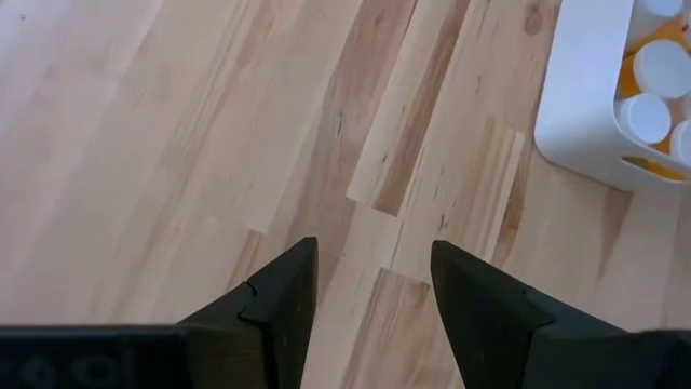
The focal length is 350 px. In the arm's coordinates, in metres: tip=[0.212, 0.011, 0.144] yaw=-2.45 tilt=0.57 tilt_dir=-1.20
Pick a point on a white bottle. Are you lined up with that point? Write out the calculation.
White bottle: at (641, 111)
Going straight down, the gripper lands at: (321, 261)
Error right in the picture ≈ 0.216 m
Error up in the picture ≈ 0.102 m
Picture right, in the arm's axes = (cos(yaw), sin(yaw)) = (cos(-2.45), sin(-2.45)) = (-0.770, -0.638)
Picture up, in the arm's axes = (-sin(yaw), cos(yaw)) = (0.638, -0.770)
Move = error right × picture right + error up × picture up = 0.216 × (-0.770, -0.638) + 0.102 × (0.638, -0.770) = (-0.101, -0.216) m
Goal = tip + move = (0.212, 0.011) + (-0.101, -0.216) = (0.111, -0.205) m
Length of the move = √((-0.101)² + (-0.216)²) = 0.238 m
Lined up (within 0.02 m)? 0.238 ≥ 0.02, so no
